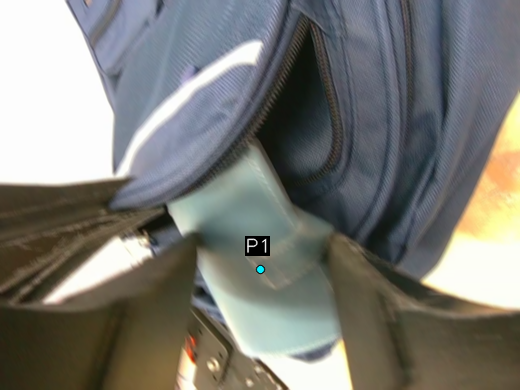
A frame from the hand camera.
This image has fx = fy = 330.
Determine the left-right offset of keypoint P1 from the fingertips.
1 mm left
